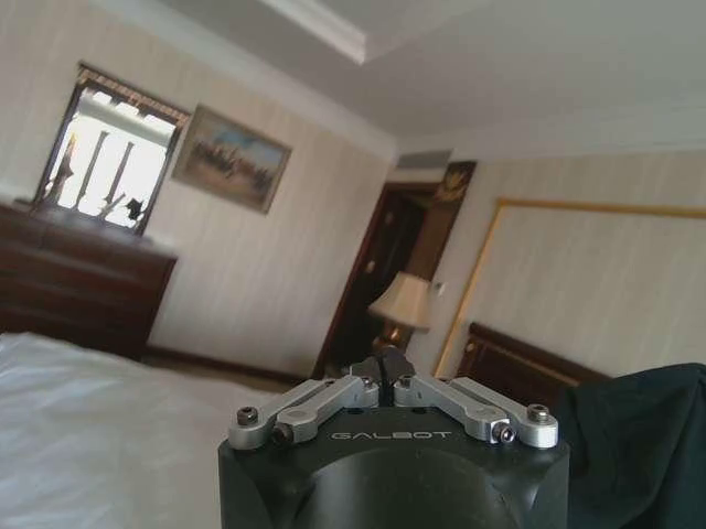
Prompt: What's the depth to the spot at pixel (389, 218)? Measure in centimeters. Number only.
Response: 384.7

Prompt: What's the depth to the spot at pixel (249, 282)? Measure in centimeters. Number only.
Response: 354.6

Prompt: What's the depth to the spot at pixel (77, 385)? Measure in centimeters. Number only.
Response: 125.5

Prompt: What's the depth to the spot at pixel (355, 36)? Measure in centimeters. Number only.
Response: 259.0

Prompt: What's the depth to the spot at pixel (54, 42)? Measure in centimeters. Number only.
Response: 269.6

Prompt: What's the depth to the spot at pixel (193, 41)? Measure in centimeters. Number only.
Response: 303.6

